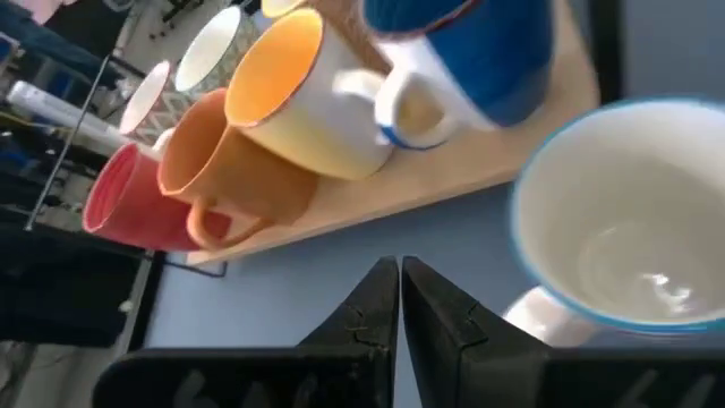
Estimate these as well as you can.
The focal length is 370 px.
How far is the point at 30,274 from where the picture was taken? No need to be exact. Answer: approximately 2.00 metres
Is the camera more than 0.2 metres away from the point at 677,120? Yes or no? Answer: no
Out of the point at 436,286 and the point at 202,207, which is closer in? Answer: the point at 436,286
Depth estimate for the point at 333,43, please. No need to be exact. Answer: approximately 0.20 metres
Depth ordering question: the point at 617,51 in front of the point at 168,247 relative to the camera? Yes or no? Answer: yes
